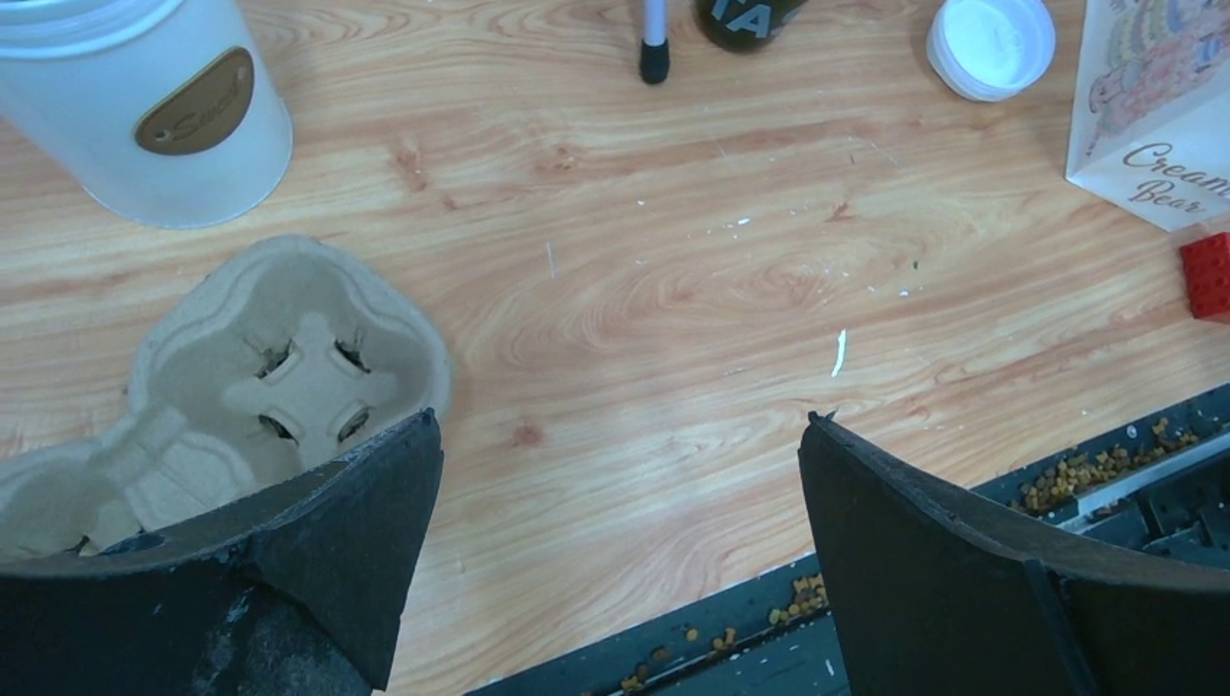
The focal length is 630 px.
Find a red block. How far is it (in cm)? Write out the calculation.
Position in the image: (1201, 271)
Endpoints: (1204, 239), (1204, 318)
Apparent size = 318 - 239 = 79 px
Actual size ~ 6.4 cm
Distance = focal length * actual size / apparent size = 630 * 6.4 / 79 = 51.0 cm
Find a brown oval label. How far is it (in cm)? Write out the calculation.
Position in the image: (197, 115)
Endpoints: (152, 152), (253, 73)
Apparent size = sqrt((253 - 152)**2 + (152 - 73)**2) = 128 px
Actual size ~ 5.4 cm
Distance = focal length * actual size / apparent size = 630 * 5.4 / 128 = 26.6 cm
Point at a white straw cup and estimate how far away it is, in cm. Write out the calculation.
Position in the image: (992, 35)
Endpoints: (927, 50), (1053, 50)
Apparent size = 1053 - 927 = 126 px
Actual size ~ 9.8 cm
Distance = focal length * actual size / apparent size = 630 * 9.8 / 126 = 49.0 cm
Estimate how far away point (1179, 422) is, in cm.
49.0
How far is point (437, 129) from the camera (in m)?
0.373
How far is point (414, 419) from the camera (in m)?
0.134
